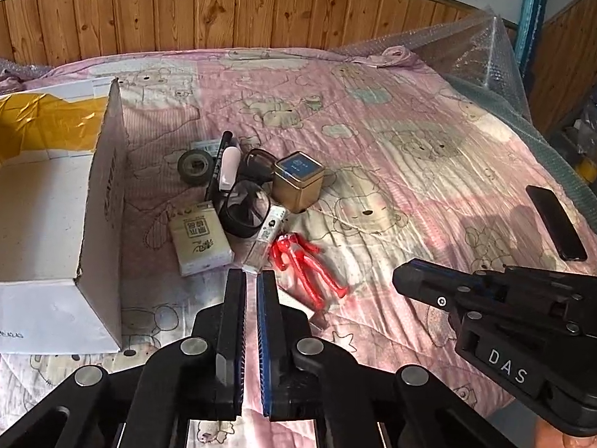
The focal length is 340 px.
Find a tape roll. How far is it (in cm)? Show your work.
Location: (195, 164)
Opposite edges: (177, 167), (213, 167)
Size in pixels = 213 - 177 = 36 px
True size ≈ 4.8 cm
Depth = focal length · true size / size in pixels = 340 · 4.8 / 36 = 45.3 cm
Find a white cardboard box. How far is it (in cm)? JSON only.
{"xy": [5, 254], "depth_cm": 32.6}
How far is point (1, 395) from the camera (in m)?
0.209
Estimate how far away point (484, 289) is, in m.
0.145
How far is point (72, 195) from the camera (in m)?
0.407
